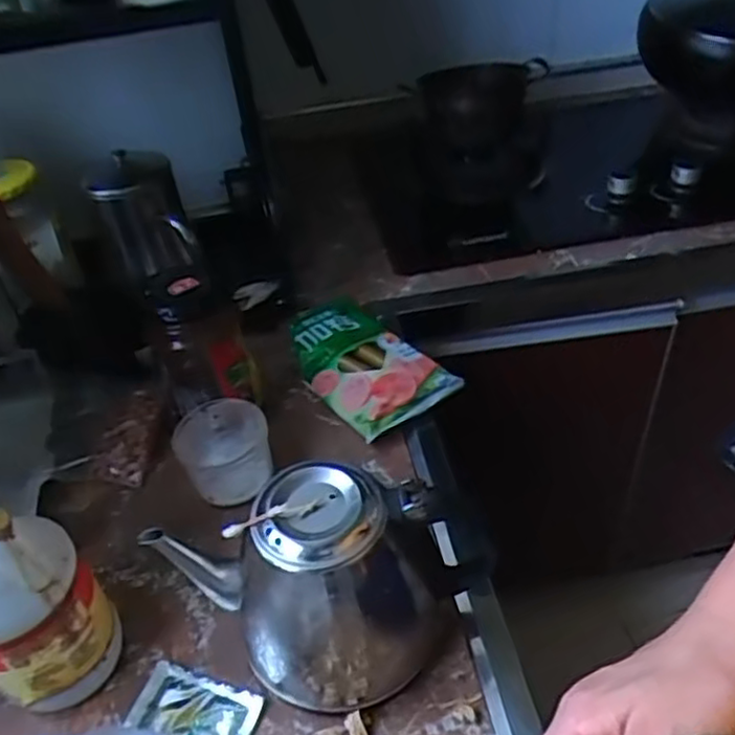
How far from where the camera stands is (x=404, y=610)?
505 millimetres

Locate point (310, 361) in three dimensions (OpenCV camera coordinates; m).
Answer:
(-0.058, -0.006, 0.718)

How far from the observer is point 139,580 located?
0.580 metres

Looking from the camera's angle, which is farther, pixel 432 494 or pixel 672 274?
pixel 672 274

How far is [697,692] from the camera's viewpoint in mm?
282

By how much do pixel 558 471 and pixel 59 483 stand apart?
67.4cm

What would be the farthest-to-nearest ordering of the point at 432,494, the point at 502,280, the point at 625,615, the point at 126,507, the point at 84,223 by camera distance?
the point at 625,615
the point at 502,280
the point at 84,223
the point at 126,507
the point at 432,494

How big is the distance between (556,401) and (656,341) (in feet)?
0.488

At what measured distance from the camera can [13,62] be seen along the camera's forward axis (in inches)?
25.07

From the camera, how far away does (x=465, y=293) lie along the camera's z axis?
0.831 metres

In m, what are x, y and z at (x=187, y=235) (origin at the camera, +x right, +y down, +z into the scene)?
(-0.186, -0.137, 0.731)

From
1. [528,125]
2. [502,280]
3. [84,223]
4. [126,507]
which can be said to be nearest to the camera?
[126,507]

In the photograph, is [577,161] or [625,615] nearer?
[577,161]

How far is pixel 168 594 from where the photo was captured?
0.570 meters

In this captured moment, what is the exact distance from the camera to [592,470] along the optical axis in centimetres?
102.8

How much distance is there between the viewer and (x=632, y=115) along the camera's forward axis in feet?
3.774

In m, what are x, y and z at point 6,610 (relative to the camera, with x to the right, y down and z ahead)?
(-0.217, 0.147, 0.424)

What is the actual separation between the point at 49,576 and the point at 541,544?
0.814 m

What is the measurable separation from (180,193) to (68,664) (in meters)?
0.562

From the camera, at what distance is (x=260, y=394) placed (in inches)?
27.01

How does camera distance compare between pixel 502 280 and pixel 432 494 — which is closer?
pixel 432 494

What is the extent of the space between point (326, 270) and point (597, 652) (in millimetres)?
889

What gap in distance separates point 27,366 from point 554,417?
65.1 cm
